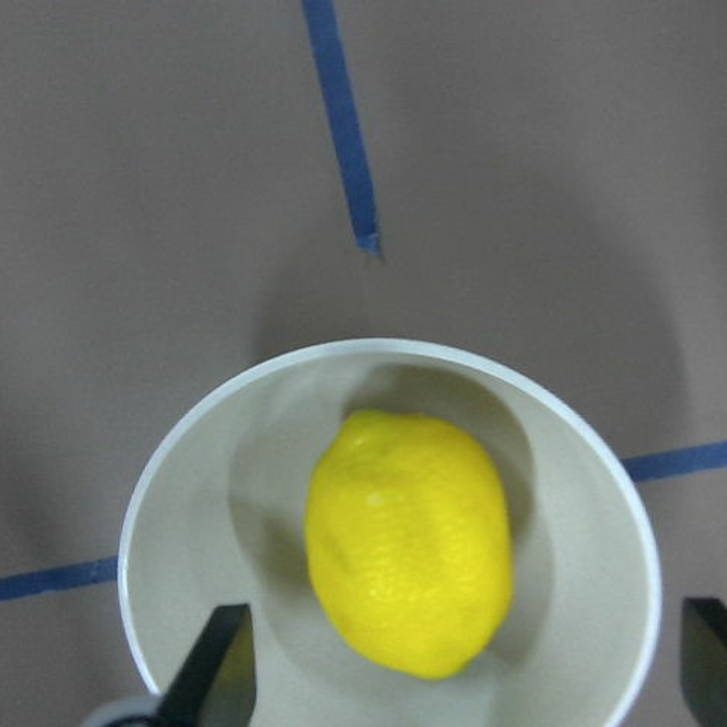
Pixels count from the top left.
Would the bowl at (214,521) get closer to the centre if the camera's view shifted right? no
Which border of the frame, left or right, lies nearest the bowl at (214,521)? left
